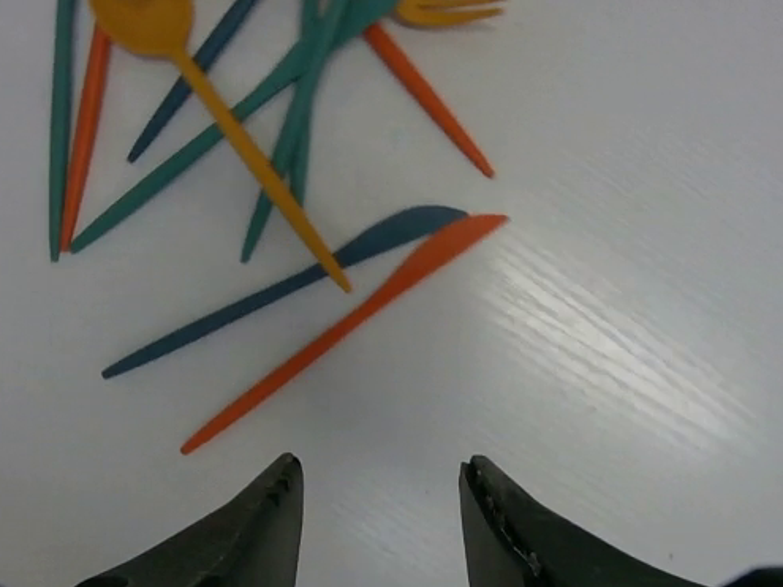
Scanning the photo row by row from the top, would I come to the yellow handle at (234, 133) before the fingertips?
Yes.

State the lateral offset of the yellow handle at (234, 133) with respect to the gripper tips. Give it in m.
0.06 m to the left.

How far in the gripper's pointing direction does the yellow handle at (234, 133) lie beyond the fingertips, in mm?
Around 176 mm.

